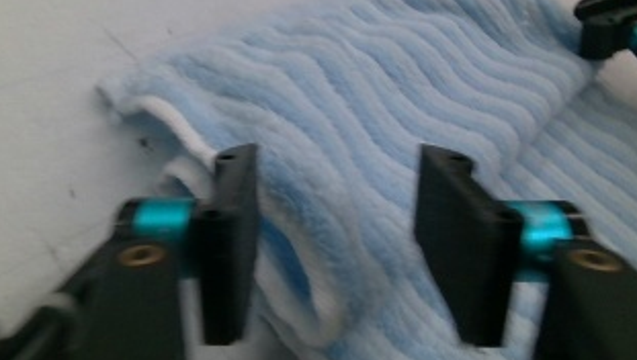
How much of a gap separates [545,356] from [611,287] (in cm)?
1.5

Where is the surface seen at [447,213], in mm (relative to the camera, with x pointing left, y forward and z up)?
(-25, 90, -7)

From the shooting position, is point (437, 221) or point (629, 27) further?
point (629, 27)

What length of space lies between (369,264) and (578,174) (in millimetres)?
148

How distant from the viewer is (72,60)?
0.485 feet

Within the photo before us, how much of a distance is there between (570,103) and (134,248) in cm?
25.5

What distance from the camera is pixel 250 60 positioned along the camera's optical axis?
16.8 centimetres

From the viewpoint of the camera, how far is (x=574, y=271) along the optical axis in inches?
2.66

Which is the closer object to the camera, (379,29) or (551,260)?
(551,260)

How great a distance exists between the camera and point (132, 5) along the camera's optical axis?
6.86 inches

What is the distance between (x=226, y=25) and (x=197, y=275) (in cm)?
14.2

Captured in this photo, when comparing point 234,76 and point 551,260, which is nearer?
point 551,260

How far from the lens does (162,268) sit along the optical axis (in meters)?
0.064

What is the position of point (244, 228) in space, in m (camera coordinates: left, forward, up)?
(0.014, 0.081, -0.009)

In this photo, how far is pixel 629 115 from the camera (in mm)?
270

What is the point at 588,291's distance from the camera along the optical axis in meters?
0.064

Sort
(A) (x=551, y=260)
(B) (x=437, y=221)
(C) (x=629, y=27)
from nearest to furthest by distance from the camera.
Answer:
(A) (x=551, y=260) < (B) (x=437, y=221) < (C) (x=629, y=27)

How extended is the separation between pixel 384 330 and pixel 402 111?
3.92 inches

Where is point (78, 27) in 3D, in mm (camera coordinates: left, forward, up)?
(89, 157, 57)

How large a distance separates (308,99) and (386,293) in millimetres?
77

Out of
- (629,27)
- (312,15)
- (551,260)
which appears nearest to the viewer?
(551,260)

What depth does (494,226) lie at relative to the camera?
75 millimetres

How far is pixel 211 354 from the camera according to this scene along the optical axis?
0.112 m
